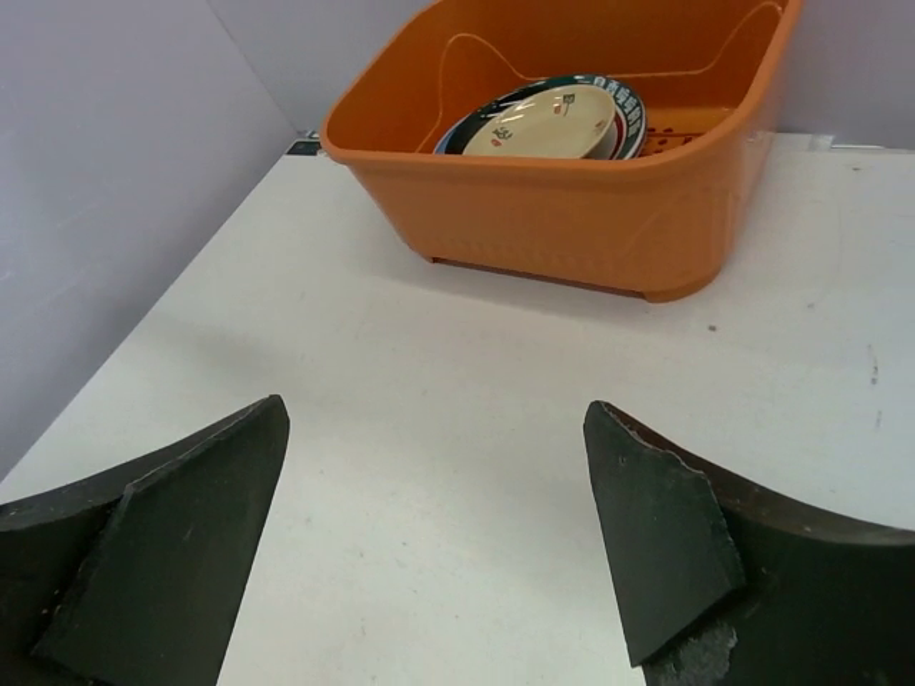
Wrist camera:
[request] side-to-side offset of the bin located at (572, 200) from fingertips
Give it in centimetres. Reply in plain English.
[reply] Something like 8.7 centimetres to the right.
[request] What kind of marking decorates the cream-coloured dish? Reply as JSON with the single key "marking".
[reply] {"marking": "small printed motifs"}
[request] Robot, how far forward along the gripper's pointing direction is the bin located at (572, 200) from your fingertips? Give it in centimetres. Reply in plain English.
[reply] That'd be 25.5 centimetres.
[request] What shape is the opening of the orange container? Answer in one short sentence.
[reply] It is roughly rectangular with rounded corners.
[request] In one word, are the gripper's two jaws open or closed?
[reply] Open
